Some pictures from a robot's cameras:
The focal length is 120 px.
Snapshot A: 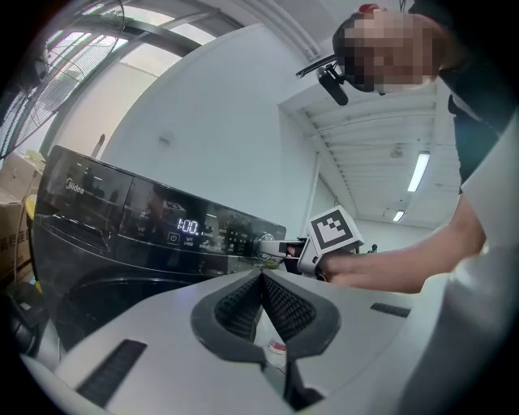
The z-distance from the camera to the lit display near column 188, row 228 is 19 cm.
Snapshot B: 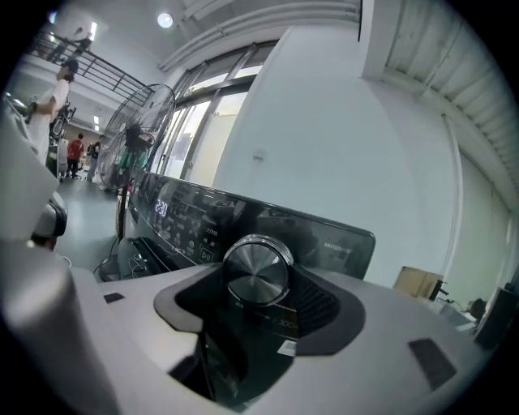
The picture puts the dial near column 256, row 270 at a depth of 9 cm.
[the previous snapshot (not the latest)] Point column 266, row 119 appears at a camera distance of 125 cm.
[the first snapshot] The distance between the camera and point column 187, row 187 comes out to 84 cm.
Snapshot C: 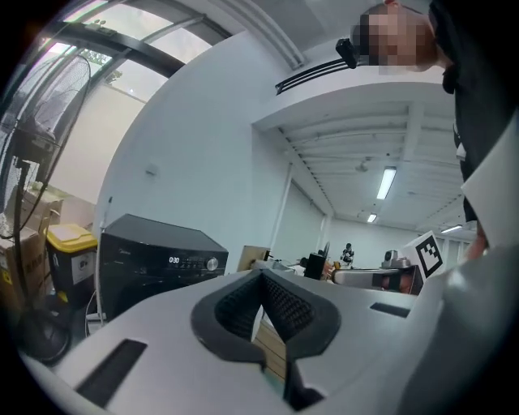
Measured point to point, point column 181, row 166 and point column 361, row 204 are 495 cm apart.
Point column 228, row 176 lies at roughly 146 cm from the camera.
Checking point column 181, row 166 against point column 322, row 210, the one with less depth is point column 181, row 166.
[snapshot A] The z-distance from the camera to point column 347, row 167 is 243 cm.
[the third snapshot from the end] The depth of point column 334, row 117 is 146 cm.
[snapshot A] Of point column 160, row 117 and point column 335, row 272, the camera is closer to point column 335, row 272.
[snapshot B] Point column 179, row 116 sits 207 cm from the camera.
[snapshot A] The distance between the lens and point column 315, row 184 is 201 cm.
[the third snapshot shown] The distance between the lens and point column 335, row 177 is 268 cm.
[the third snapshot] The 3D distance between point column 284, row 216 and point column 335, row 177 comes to 164 cm.
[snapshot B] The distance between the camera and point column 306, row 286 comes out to 7 cm.
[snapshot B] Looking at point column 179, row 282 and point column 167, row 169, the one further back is point column 167, row 169.
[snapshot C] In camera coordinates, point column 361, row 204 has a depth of 353 cm.
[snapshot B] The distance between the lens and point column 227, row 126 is 159 cm.
